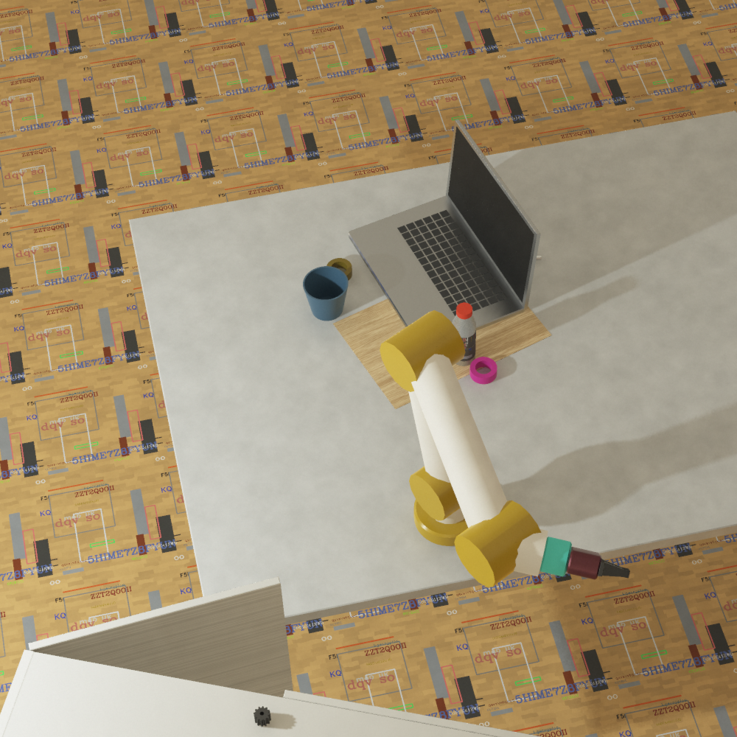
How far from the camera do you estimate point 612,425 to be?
364.5cm

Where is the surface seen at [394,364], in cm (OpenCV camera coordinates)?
(4.3, -0.7, 322.1)

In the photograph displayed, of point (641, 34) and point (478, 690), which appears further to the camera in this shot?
point (641, 34)

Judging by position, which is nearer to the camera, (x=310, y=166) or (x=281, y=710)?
(x=281, y=710)

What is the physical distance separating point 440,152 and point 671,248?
1.171 metres

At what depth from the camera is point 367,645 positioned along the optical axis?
13.394ft

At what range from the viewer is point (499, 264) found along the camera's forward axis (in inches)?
151.71

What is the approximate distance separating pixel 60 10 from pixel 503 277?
2.009 m

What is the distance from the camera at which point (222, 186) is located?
193.18 inches

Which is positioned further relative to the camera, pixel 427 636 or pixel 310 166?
pixel 310 166

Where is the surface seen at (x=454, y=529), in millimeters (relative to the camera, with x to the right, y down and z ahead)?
(153, 286, 3470)

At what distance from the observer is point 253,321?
3.823 meters

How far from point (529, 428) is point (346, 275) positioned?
47.4 centimetres

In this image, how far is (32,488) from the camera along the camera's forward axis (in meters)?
4.351

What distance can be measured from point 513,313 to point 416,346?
659 millimetres

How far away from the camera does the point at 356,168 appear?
16.187 feet

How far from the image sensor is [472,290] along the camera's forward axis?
3.839 m
